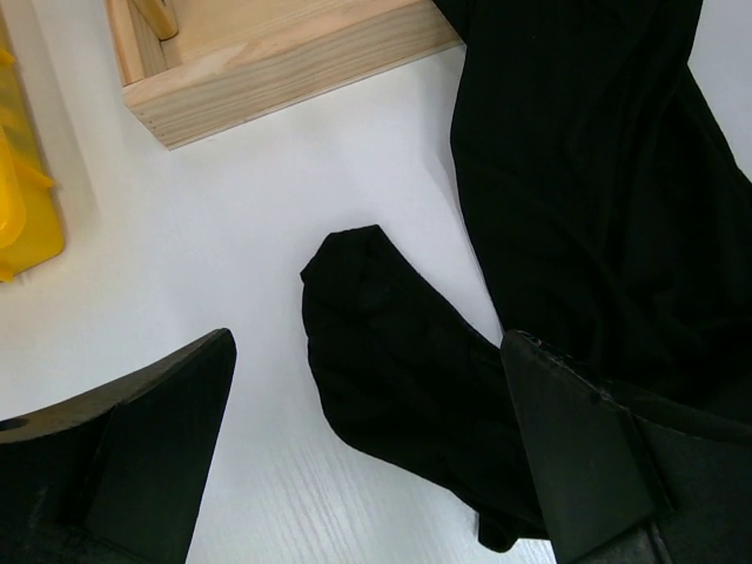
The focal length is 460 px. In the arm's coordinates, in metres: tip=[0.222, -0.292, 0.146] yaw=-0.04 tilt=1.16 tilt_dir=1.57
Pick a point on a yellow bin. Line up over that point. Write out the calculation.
Yellow bin: pixel (29, 226)
Spot straight below the gripper: (392, 379)
Error right in the picture ~ -0.232 m
Error up in the picture ~ 0.094 m
Picture right, in the arm's axes = (cos(yaw), sin(yaw)) = (cos(-0.04), sin(-0.04)) = (0.999, -0.040)
Picture up, in the arm's axes = (-sin(yaw), cos(yaw)) = (0.040, 0.999)
Move = error right * picture right + error up * picture up = -0.232 * (0.999, -0.040) + 0.094 * (0.040, 0.999) = (-0.228, 0.103) m
Target = tip + move = (0.222, -0.292) + (-0.228, 0.103) = (-0.006, -0.189) m
Length of the move = sqrt((-0.228)**2 + 0.103**2) = 0.250 m
Lined up to begin with (within 0.02 m)? 0.250 >= 0.02, so no
